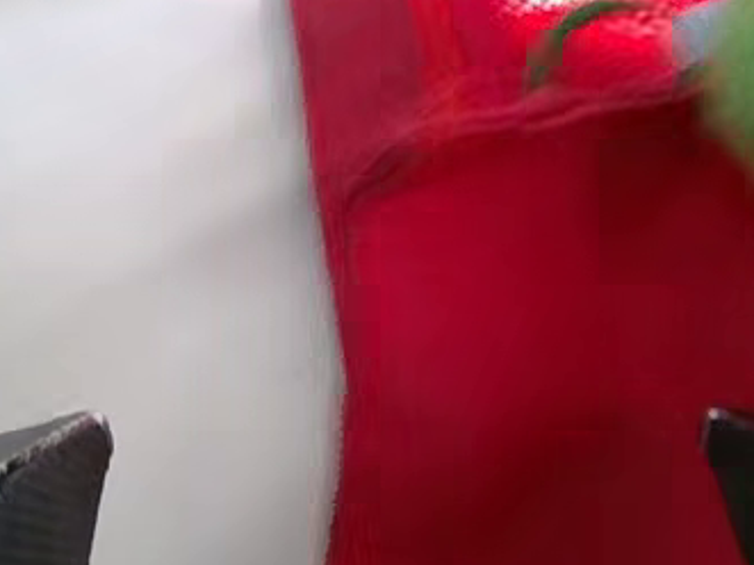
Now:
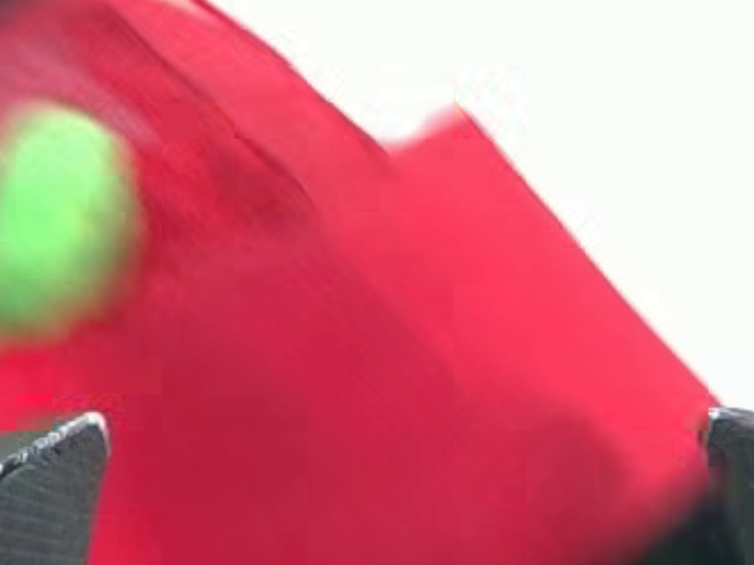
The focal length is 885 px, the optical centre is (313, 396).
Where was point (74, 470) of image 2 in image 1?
on the gripper
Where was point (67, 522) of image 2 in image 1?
on the gripper
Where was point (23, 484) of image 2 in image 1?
on the gripper
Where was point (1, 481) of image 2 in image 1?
on the gripper
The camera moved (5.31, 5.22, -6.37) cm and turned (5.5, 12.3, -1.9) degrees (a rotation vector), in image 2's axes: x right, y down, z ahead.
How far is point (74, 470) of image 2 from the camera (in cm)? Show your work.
Same point in image 1: it moves with the camera, so can't triangulate
Estimated depth: about 9.2 cm
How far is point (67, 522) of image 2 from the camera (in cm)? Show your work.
Same point in image 1: it moves with the camera, so can't triangulate
Estimated depth: about 8.8 cm
